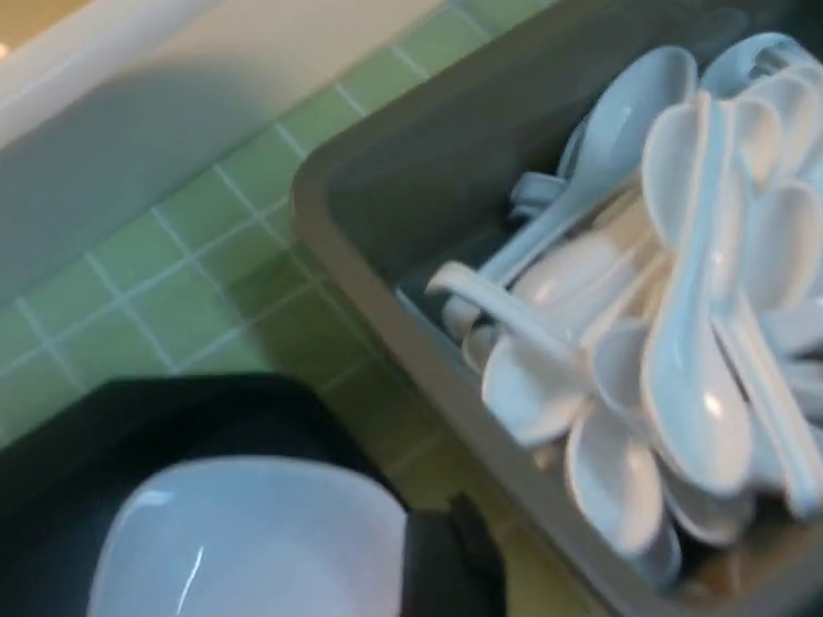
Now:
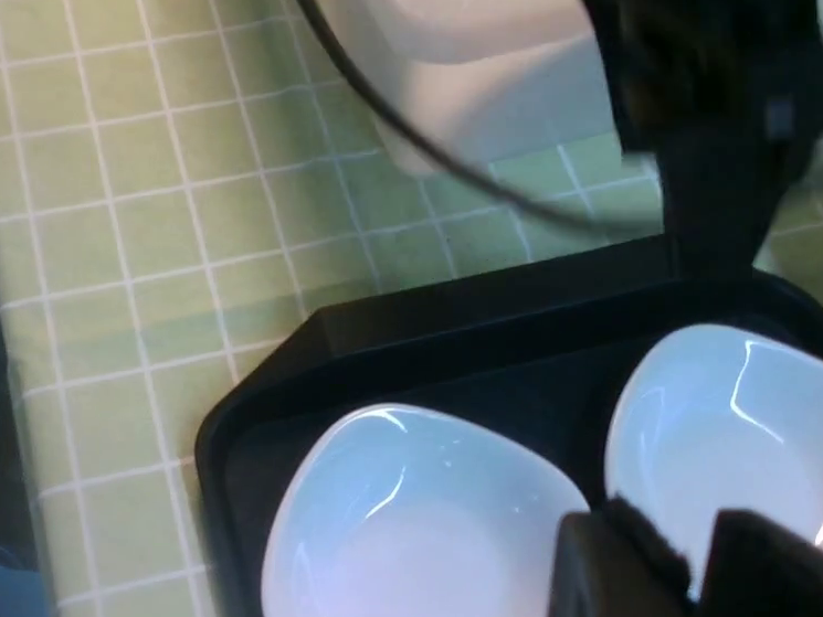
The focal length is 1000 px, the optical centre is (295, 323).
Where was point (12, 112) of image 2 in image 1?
out of view
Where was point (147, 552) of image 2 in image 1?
out of view
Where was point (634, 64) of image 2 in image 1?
moved
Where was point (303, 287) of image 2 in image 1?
out of view
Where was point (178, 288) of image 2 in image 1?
out of view
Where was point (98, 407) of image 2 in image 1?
out of view
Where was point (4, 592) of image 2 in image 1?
out of view
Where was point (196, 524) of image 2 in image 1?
out of view
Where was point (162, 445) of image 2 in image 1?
out of view
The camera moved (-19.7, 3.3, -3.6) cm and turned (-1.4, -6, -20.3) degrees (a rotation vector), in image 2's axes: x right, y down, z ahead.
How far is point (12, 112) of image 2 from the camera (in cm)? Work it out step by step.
Match in image 1: out of view, so can't triangulate
Depth ≈ 49.9 cm
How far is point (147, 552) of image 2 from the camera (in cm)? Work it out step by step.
Match in image 1: out of view, so can't triangulate
Depth ≈ 41.5 cm
